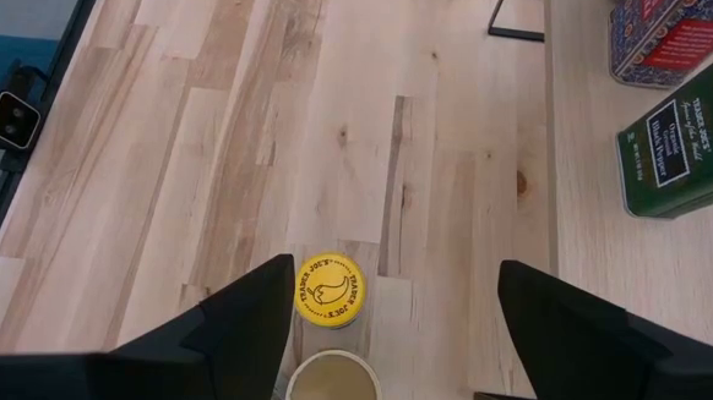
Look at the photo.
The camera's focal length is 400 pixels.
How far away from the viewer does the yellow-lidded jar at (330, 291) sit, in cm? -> 25.8 centimetres
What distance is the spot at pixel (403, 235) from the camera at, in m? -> 0.383 metres
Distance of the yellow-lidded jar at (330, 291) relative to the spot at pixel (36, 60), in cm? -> 44.6 centimetres
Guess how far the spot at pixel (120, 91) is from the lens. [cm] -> 43.4 centimetres
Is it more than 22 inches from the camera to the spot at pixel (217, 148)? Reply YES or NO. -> NO
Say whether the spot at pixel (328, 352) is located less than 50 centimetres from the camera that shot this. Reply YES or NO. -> YES
